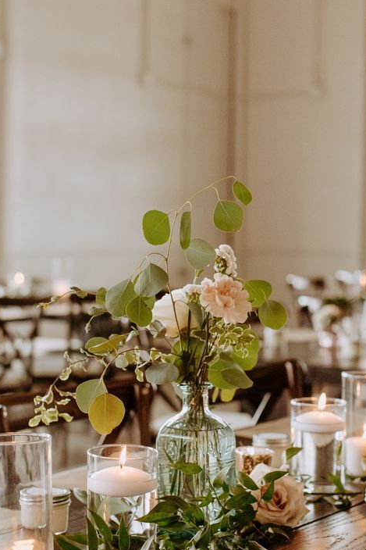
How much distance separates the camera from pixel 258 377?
3.15 metres

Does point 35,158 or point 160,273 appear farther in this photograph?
point 35,158

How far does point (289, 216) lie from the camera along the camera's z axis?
34.9 ft

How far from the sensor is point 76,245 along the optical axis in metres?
9.10

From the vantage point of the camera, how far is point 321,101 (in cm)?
1048

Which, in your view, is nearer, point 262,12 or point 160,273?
point 160,273

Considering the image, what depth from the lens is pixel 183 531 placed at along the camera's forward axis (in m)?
1.67

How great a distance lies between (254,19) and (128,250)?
288 cm

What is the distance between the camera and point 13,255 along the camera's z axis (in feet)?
27.8

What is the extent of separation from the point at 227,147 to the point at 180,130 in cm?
82

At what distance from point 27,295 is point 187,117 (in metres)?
4.40

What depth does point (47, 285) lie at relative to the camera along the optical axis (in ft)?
24.9

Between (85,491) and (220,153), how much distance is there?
900 cm

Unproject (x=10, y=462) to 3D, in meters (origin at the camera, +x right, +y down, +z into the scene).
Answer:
(-0.23, 0.25, 1.46)

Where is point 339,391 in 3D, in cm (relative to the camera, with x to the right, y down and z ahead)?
(68, 51, 480)

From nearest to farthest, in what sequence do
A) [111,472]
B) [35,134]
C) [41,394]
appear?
[111,472]
[41,394]
[35,134]

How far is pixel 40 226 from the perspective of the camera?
28.7ft

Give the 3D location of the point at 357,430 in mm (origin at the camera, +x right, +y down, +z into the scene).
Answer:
(370, 329, 2329)

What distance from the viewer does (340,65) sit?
34.1 feet

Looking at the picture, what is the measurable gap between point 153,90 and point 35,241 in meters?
2.03

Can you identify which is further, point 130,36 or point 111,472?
point 130,36

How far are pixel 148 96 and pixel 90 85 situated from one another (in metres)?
0.76

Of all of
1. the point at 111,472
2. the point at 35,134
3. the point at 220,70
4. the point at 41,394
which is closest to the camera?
the point at 111,472
